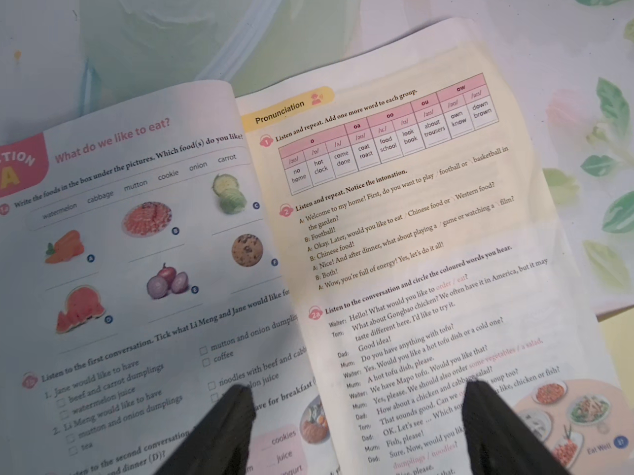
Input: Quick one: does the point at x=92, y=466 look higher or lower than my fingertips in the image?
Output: lower
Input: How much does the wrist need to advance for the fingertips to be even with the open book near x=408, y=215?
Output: about 0.109 meters
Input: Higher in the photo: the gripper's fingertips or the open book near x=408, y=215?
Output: the open book near x=408, y=215
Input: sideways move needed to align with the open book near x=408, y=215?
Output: 0.028 meters to the right
